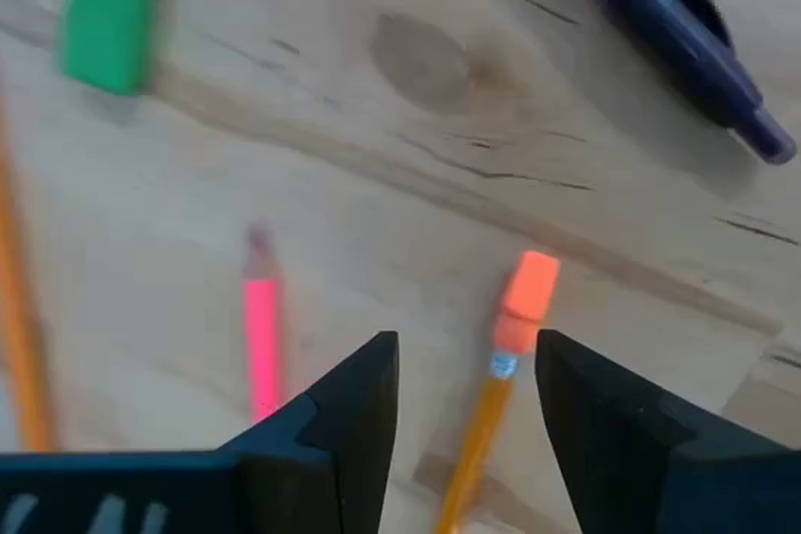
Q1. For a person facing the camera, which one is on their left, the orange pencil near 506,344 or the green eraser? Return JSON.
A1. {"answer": "the orange pencil"}

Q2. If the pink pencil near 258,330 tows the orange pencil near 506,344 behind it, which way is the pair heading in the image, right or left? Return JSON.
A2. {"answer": "left"}

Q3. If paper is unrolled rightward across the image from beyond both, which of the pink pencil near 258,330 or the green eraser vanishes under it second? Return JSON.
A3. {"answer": "the pink pencil"}

